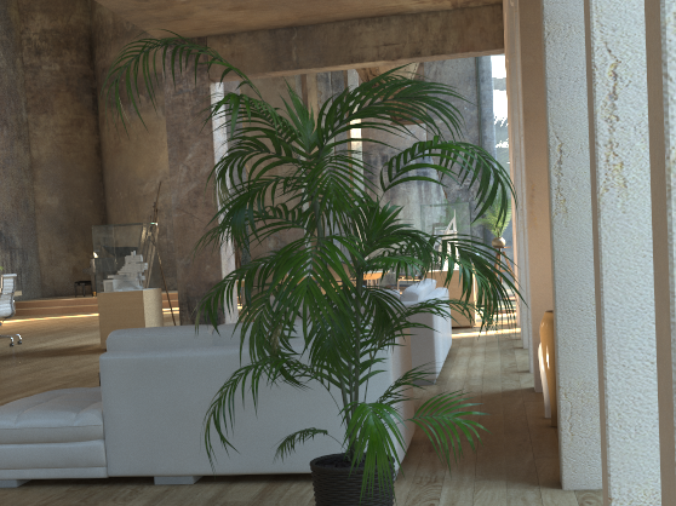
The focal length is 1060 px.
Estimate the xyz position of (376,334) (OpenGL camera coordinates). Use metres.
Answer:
(0.14, -0.31, -4.02)

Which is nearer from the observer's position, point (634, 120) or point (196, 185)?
point (634, 120)

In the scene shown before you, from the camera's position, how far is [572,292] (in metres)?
4.32

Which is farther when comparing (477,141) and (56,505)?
(477,141)

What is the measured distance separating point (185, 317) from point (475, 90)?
27.0 ft

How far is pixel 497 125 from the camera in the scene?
43171 mm

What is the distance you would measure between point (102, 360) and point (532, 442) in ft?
7.21

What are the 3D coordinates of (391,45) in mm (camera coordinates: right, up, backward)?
(642, 2509, -13289)

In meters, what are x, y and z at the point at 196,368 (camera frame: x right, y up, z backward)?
(-0.64, -0.52, -4.76)

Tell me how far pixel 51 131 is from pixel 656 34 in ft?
93.4

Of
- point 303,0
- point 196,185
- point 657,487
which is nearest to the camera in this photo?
point 657,487

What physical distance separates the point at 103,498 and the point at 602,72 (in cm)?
308

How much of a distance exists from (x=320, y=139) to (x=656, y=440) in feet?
5.74

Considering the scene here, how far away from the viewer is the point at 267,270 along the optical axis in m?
3.43

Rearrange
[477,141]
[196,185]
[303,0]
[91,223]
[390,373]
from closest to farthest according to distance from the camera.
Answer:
1. [390,373]
2. [303,0]
3. [196,185]
4. [477,141]
5. [91,223]

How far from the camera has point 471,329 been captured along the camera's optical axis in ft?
42.4

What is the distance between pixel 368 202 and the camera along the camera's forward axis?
391 cm

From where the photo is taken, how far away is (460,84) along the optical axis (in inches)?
771

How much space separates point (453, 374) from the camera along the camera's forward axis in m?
8.48

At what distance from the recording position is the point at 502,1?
13.0 m

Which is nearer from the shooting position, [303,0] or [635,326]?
[635,326]

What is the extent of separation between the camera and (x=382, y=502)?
368cm

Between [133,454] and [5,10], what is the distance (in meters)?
25.0
